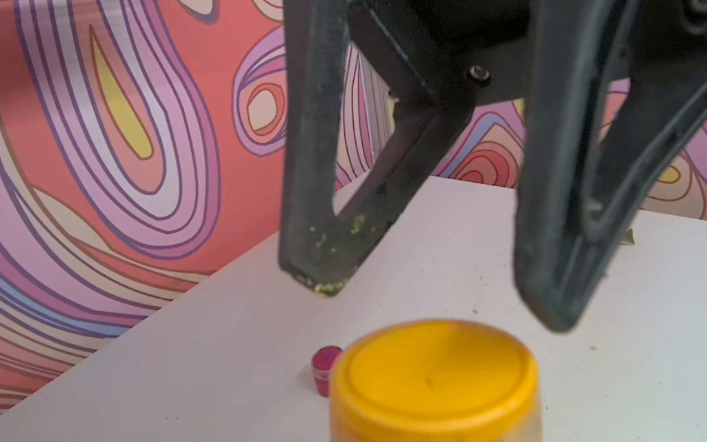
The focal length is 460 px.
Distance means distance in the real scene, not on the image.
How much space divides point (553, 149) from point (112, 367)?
61.3 cm

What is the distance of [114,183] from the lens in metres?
0.616

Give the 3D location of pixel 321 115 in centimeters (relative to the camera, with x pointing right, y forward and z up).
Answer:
(-0.6, 10.2, 2.1)

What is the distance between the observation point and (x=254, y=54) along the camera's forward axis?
0.739m

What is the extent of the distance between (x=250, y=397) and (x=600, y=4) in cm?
49.2

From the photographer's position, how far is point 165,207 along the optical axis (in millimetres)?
668

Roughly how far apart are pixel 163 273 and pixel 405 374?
2.160ft

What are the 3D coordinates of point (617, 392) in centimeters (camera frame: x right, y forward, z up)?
(24.7, 40.0, -15.0)

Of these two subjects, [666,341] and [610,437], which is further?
[666,341]

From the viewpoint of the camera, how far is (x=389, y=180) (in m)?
0.117

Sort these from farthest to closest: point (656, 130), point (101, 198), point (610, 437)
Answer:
point (101, 198) > point (610, 437) > point (656, 130)

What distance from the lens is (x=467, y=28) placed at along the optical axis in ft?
0.429

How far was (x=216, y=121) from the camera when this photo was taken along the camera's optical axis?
0.708 metres

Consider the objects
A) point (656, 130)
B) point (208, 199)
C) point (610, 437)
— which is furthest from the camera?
point (208, 199)

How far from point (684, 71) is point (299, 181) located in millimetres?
87

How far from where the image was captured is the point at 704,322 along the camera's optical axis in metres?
0.444

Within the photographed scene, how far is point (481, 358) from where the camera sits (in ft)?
0.244

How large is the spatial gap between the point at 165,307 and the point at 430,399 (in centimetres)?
65.3

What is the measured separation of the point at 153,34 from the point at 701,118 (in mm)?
655

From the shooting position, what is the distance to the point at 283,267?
9.7 centimetres

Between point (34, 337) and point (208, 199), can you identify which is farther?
point (208, 199)

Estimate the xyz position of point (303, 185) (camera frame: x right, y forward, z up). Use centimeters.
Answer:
(-0.9, 9.9, 0.7)
